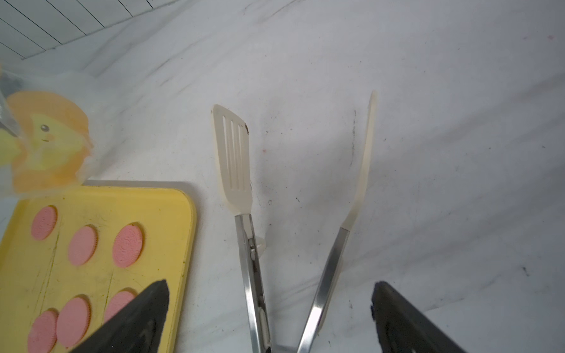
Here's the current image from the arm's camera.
Prompt: Please compare the surface at (261, 99) and the surface at (517, 125) and say which is nearer to the camera.
Response: the surface at (517, 125)

Prompt: Depth of the yellow tray at (178, 205) from the viewer?
Response: around 0.233m

Prompt: What's the camera's distance to the surface at (198, 256)?
Response: around 0.215m

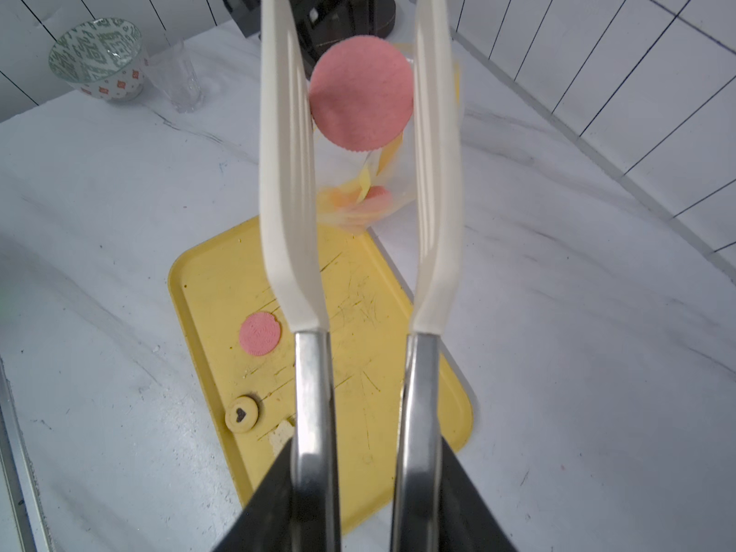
Prompt: Please compare the patterned bowl at (96, 58) and the pink cookie at (259, 334) and say which is nearer to the camera.
Response: the pink cookie

Prompt: Depth of the yellow dark-centred round at (241, 415) from the viewer?
Response: around 0.292m

Prompt: What's the camera's distance to the surface at (186, 120)?
Response: around 0.431m

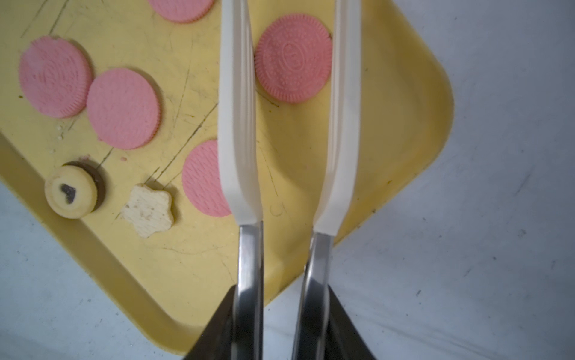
Prompt: Depth of the surface at (496, 275) from the viewer?
Response: around 0.125m

Prompt: What's the camera's distance to the surface at (417, 73)?
Response: around 0.107m

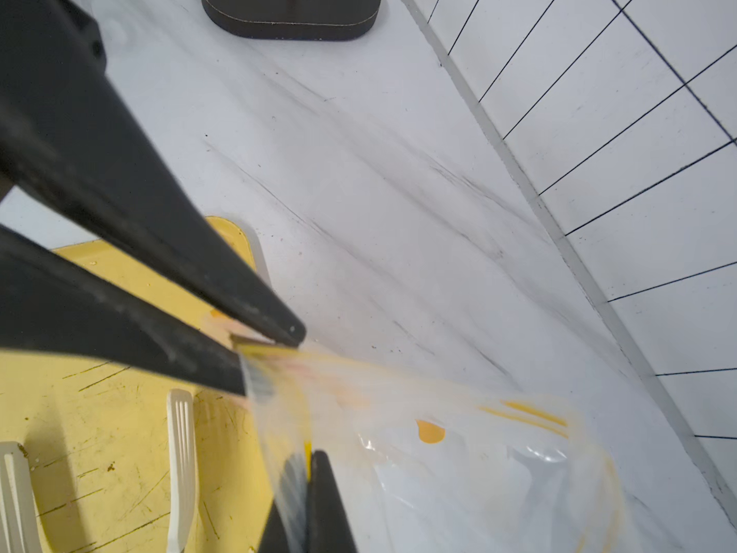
Prompt: Depth of the surface at (454, 334) from the viewer?
Response: around 0.338m

Prompt: What's the camera's distance to the surface at (11, 543)?
Response: around 0.167m

